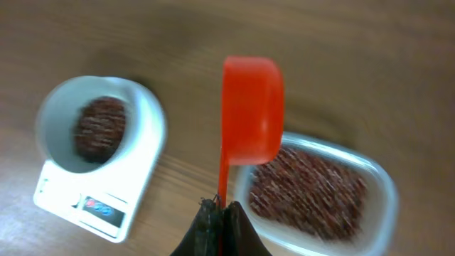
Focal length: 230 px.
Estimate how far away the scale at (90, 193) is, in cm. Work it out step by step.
Actual size ≈ 22.3 cm
Edge pixels: (65, 218), (121, 78)
Apparent size = √((121 - 65)² + (218 - 78)²) = 151 px
Depth = focal length · actual size / apparent size = 230 · 22.3 / 151 = 34.0 cm
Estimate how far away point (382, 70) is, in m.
0.332
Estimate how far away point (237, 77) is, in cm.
9.6
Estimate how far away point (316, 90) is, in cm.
33.8
